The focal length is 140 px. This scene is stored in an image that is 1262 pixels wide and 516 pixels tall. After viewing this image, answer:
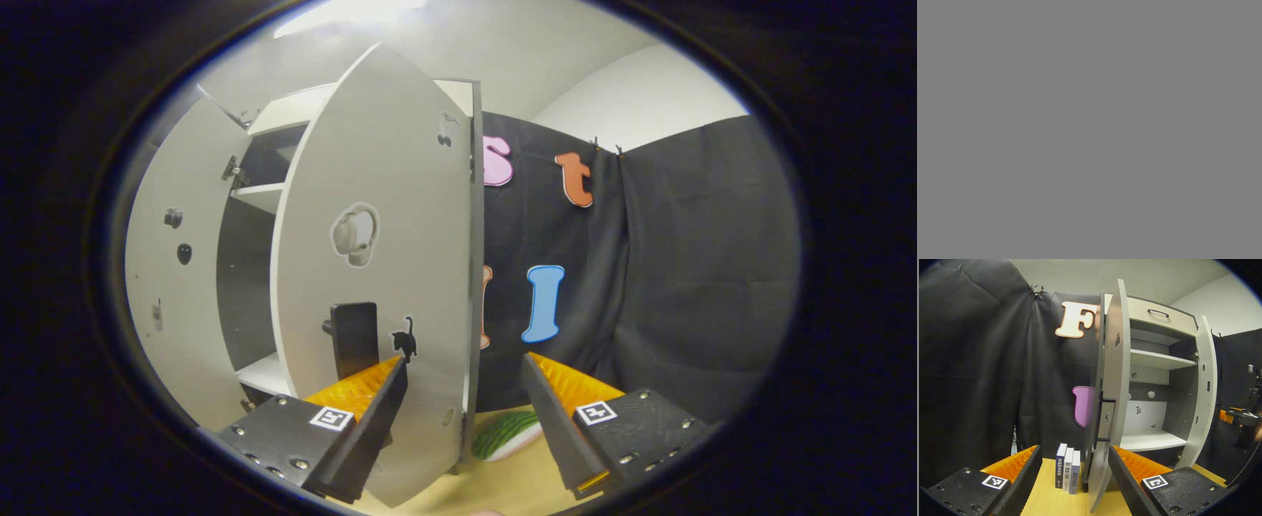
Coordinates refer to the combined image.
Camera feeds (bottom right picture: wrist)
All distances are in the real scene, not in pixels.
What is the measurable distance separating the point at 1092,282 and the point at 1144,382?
5.018 feet

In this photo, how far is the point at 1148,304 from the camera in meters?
0.51

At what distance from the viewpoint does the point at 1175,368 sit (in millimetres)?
715

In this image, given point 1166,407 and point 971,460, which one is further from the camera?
point 1166,407

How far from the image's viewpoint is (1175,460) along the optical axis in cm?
53.5

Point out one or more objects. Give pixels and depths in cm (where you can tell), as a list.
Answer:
- cabinet (1160, 370): 79.0 cm
- tabletop (1054, 512)

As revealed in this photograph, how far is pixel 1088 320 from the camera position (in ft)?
2.56

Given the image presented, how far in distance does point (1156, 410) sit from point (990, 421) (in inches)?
34.45

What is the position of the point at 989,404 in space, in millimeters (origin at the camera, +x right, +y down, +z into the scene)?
(-393, 78, 443)

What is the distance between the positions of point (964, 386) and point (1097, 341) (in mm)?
532

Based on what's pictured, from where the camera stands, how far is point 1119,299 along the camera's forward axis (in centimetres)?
25.6

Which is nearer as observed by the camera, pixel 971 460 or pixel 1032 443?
pixel 971 460

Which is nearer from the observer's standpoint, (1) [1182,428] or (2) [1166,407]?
(1) [1182,428]

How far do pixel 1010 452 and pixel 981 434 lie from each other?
0.26 m

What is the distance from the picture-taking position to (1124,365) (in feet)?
0.79

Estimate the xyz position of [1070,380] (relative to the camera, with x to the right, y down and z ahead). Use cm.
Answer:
(-11.4, -4.5, 80.5)

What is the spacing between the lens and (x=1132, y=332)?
68.4cm

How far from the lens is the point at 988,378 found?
1.414 feet
